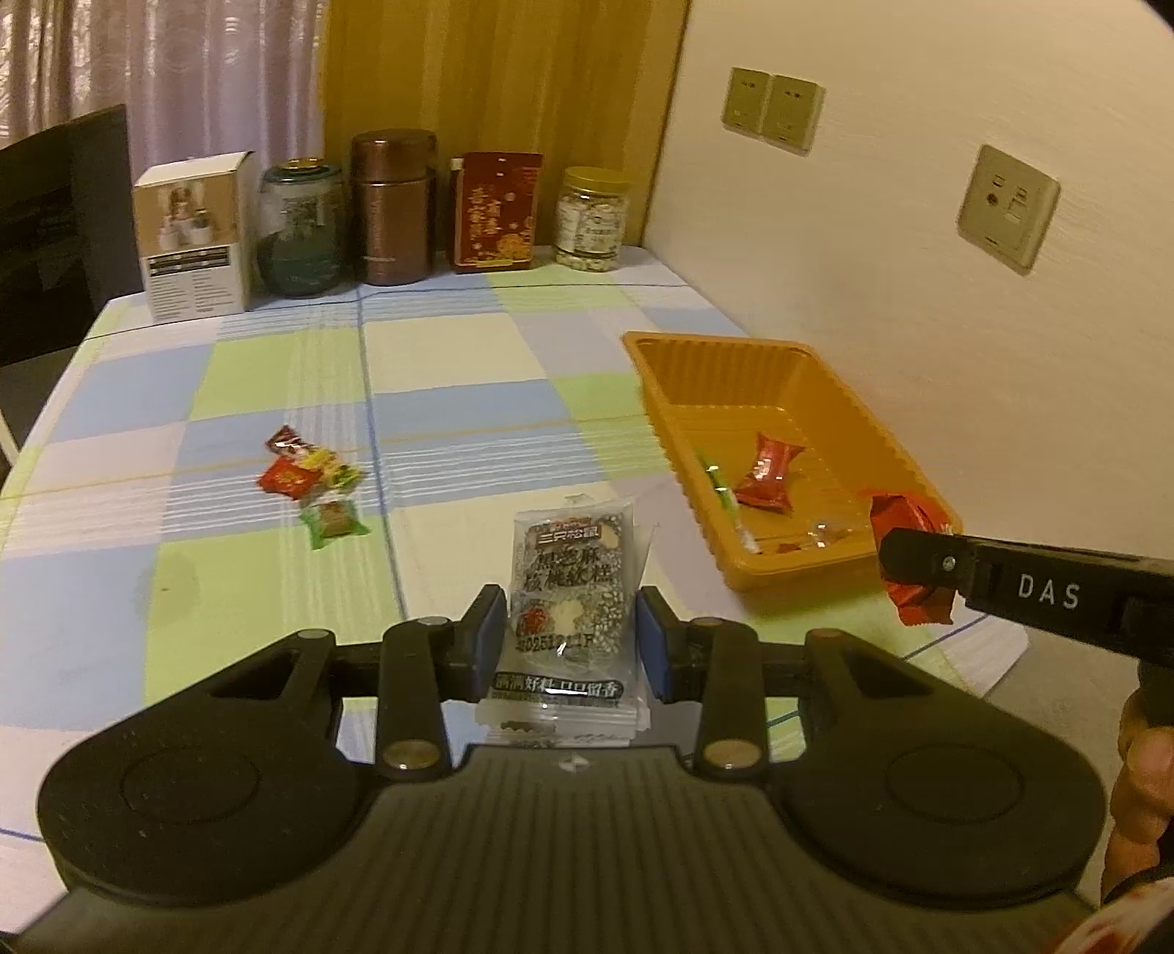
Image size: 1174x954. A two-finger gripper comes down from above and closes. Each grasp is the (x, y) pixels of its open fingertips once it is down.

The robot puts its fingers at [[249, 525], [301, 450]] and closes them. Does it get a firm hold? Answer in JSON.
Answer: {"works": false, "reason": "finger_hits_object"}

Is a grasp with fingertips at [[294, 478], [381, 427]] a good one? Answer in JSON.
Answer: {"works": false, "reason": "finger_hits_object"}

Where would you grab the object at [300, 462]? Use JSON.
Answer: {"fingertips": [[262, 500], [313, 432]]}

